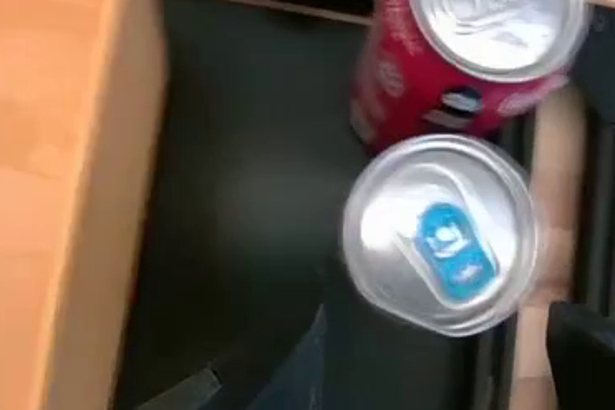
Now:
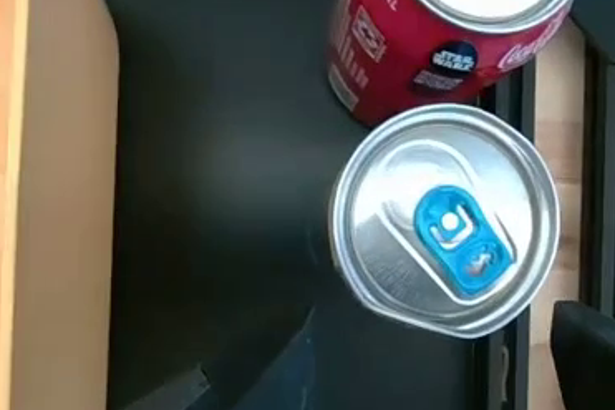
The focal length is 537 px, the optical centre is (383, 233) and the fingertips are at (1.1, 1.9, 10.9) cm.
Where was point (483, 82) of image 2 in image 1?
[486, 124]
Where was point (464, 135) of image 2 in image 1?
[463, 162]
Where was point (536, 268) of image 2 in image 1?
[516, 281]
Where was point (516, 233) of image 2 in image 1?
[500, 249]
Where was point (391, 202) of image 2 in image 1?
[395, 215]
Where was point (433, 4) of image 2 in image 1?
[446, 53]
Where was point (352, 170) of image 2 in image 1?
[362, 185]
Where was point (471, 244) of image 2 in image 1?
[461, 255]
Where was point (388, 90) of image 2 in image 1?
[402, 125]
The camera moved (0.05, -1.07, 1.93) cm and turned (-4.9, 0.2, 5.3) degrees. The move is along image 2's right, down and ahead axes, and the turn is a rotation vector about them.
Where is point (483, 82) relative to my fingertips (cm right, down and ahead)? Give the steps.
Same point in image 1: (486, 124)
Lens distortion: small
With the camera's turn undone = (486, 124) rotated by (4.9, -0.2, -5.3) degrees = (473, 66)
Parallax in y = 66 - 82 = -16 px
Pixels from centre = 66 - 233 = -167 px
Depth = (focal length * move down - pixels from centre * move ahead) / parallax = (537 * (-1.07) - (-167) * 1.93) / (-16) = (-574.59 - (-322.31)) / (-16) = -252.28 / (-16) = 15.8 cm
Right of the camera = (x - centre x) * depth / focal length = (483 - 383) * 15.8 / 537 = 2.9 cm
Down from the camera = (y - centre y) * depth / focal length = (82 - 233) * 15.8 / 537 = -4.4 cm
From the fingertips = (right, down, depth) - fingertips = (2.9, -4.4, 15.8) - (1.1, 1.9, 10.9) = (1.8, -6.3, 4.9) cm
Is that point where the fingertips would close? no
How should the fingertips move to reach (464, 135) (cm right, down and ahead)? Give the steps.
Same point in image 1: (463, 162)
Lens distortion: small
With the camera's turn undone = (463, 162) rotated by (4.9, -0.2, -5.3) degrees = (453, 108)
Parallax in y = 108 - 135 = -27 px
Pixels from centre = 108 - 233 = -125 px
Depth = (focal length * move down - pixels from centre * move ahead) / parallax = (537 * (-1.07) - (-125) * 1.93) / (-27) = (-574.59 - (-241.25)) / (-27) = -333.34 / (-27) = 12.3 cm
Right of the camera = (x - centre x) * depth / focal length = (464 - 383) * 12.3 / 537 = 1.9 cm
Down from the camera = (y - centre y) * depth / focal length = (135 - 233) * 12.3 / 537 = -2.2 cm
From the fingertips = (right, down, depth) - fingertips = (1.9, -2.2, 12.3) - (1.1, 1.9, 10.9) = (0.8, -4.1, 1.4) cm
Is that point where the fingertips would close? no
